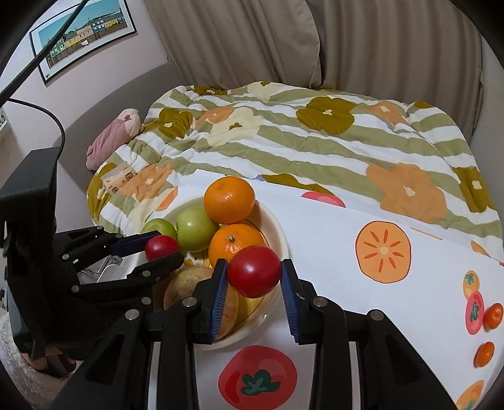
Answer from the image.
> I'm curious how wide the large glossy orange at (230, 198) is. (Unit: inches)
About 2.2in across.
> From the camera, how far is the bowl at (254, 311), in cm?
Depth: 17.4cm.
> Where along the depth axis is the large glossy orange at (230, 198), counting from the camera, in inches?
Close to 7.8in.
